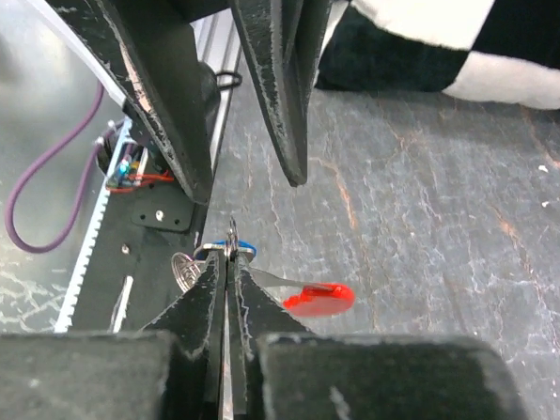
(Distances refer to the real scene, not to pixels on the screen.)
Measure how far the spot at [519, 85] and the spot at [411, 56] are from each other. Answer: Around 11.2 cm.
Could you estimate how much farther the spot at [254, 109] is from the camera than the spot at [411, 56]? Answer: Around 8.5 cm.
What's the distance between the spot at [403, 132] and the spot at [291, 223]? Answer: Around 18.6 cm.
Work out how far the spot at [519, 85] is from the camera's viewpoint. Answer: Around 44.5 cm.
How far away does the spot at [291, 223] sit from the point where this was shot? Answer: Around 46.2 cm.
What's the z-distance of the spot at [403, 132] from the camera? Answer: Around 52.2 cm.
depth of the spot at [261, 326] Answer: Around 8.1 cm.
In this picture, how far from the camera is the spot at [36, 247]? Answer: Around 42.7 cm.
